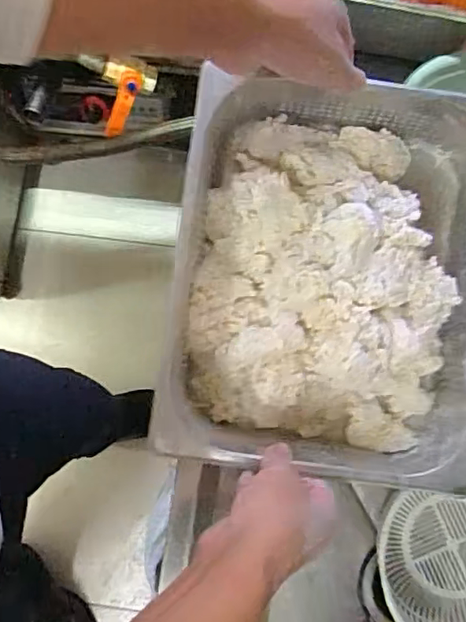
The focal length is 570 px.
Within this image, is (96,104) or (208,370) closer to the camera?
(208,370)

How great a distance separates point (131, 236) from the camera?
1.417 m

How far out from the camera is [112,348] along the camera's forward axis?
1385mm

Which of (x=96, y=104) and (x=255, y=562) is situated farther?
(x=96, y=104)

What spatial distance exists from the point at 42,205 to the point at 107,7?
1.173m

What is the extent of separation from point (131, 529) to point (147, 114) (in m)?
0.925

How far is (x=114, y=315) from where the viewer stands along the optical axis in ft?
4.583

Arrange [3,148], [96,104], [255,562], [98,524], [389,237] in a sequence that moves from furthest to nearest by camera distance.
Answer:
[98,524], [96,104], [3,148], [389,237], [255,562]

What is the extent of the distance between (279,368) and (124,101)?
0.635 m

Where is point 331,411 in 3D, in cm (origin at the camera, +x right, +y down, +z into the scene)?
(8.8, 9.0, 51.4)

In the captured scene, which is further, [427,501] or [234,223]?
[427,501]

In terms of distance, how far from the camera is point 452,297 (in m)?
0.472

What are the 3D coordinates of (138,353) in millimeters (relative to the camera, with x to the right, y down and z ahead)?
(-228, 103, 1382)

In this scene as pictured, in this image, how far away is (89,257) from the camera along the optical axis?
55.00 inches

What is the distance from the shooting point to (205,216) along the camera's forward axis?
49.2cm

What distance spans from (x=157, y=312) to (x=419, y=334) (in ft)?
3.217

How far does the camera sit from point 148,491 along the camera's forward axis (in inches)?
53.47

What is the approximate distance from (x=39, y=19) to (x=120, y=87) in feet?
2.100

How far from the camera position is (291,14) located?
36.1cm

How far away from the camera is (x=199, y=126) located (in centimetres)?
46.1

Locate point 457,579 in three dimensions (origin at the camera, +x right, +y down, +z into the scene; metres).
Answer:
(0.263, 0.314, 0.677)

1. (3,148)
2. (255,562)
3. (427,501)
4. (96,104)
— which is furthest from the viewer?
(96,104)

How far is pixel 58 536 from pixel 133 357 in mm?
446
